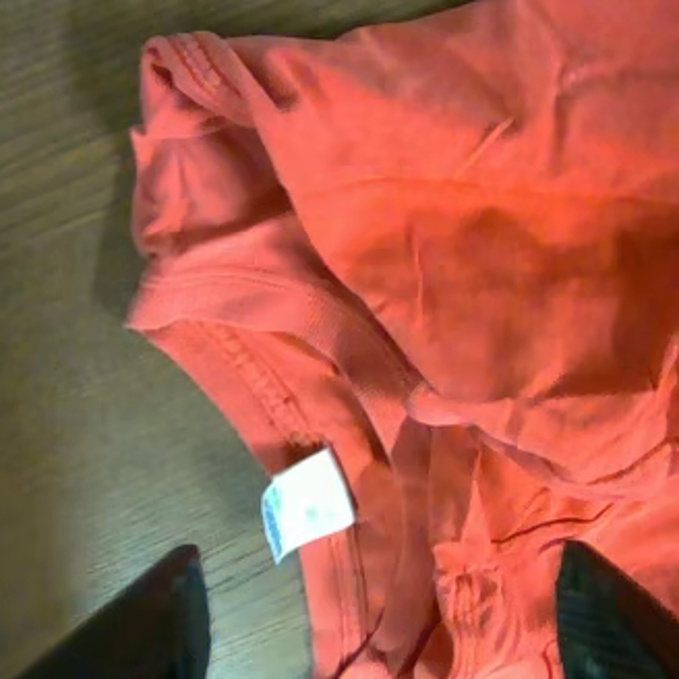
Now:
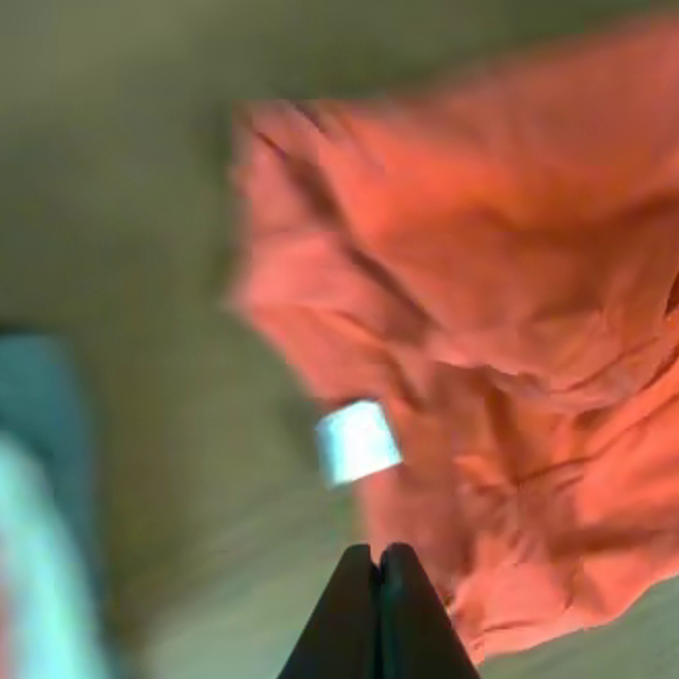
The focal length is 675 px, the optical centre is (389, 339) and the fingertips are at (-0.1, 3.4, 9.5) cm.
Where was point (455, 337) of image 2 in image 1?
[453, 403]
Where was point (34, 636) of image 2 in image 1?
out of view
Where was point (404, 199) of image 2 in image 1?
[389, 199]
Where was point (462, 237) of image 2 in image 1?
[469, 258]
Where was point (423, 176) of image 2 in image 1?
[417, 165]
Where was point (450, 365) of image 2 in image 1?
[435, 425]
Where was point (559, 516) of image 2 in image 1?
[543, 579]
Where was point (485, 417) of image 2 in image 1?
[468, 475]
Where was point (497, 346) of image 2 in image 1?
[511, 422]
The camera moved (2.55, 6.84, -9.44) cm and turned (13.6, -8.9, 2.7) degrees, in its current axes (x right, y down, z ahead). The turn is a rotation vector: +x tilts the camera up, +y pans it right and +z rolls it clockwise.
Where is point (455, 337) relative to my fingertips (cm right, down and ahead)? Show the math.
Same point in image 1: (453, 403)
Lens distortion: small
Without the rotation = (453, 403) rotated by (-13.6, 8.9, -2.7) degrees = (575, 570)
Shift in y = 570 - 337 = 233 px
Pixels from centre = 570 - 339 = 231 px
Depth = (focal length * move down - pixels from centre * move ahead) / shift = (675 * 6.84 - 231 * (-9.44)) / 233 = (4617 - (-2180.64)) / 233 = 6797.64 / 233 = 29.2 cm
Right of the camera = (x - centre x) * depth / focal length = (455 - 389) * 29.2 / 675 = 2.9 cm
Down from the camera = (y - centre y) * depth / focal length = (337 - 339) * 29.2 / 675 = -0.1 cm
From the fingertips = (right, down, depth) - fingertips = (2.9, -0.1, 29.2) - (-0.1, 3.4, 9.5) = (3.0, -3.5, 19.7) cm
If I closed now, would that point be between the fingertips? no
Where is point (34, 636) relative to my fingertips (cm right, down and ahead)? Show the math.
Same point in image 1: out of view, so can't triangulate
Estimated depth: about 29.1 cm
Right of the camera: about -15.5 cm
Down from the camera: about 13.0 cm
From the fingertips = (right, down, depth) - fingertips = (-15.5, 13.0, 29.1) - (-0.1, 3.4, 9.5) = (-15.4, 9.6, 19.6) cm
If I closed now, would that point be between the fingertips? no
